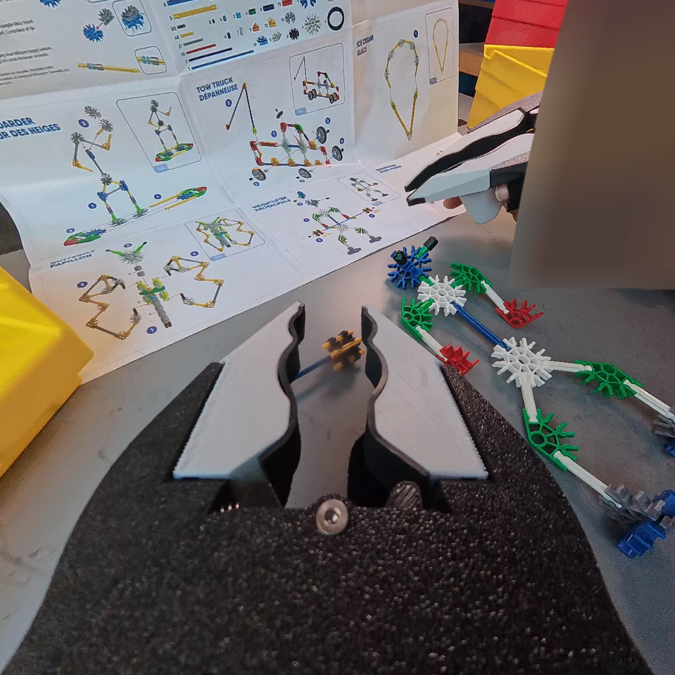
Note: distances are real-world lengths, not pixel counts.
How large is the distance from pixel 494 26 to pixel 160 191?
736 millimetres

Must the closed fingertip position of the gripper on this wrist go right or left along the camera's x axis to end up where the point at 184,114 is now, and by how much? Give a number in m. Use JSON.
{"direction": "left", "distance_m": 0.149}

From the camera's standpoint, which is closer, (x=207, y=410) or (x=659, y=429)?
(x=207, y=410)

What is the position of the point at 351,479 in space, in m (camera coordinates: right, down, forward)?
(0.008, 0.080, 0.161)

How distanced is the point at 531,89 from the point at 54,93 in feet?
1.700

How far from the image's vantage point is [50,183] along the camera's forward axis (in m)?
0.266

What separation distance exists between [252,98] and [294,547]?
1.272 ft

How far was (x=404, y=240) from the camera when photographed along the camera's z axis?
0.303m

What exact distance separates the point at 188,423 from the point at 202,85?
1.096 ft

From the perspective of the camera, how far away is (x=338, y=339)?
198 millimetres

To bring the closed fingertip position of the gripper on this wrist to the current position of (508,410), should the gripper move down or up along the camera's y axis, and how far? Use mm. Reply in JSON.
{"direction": "down", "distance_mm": 64}

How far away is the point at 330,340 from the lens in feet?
0.638

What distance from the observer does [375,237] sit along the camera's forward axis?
30.1cm

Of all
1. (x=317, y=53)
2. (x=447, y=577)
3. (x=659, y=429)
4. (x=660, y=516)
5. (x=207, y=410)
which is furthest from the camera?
(x=317, y=53)

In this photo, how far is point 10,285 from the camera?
12.8 centimetres

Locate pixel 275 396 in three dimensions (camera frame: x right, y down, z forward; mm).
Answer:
(-18, 17, 83)

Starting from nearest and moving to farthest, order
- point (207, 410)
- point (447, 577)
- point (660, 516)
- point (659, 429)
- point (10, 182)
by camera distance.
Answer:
point (447, 577) < point (207, 410) < point (660, 516) < point (659, 429) < point (10, 182)

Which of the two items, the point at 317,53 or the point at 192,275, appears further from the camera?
the point at 317,53

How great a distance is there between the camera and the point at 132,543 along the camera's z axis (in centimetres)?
5.2

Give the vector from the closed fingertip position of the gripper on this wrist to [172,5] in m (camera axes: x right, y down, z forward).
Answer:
(-0.128, -0.242, 0.066)

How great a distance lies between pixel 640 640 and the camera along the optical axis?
12.9cm

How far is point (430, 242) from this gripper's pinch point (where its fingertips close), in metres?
0.138

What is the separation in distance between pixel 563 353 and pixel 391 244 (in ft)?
0.593

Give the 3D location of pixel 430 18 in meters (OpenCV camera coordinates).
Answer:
(0.115, -0.394, 0.350)

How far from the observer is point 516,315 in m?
0.233

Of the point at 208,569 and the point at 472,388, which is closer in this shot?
the point at 208,569

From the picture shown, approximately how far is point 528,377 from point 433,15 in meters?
0.453
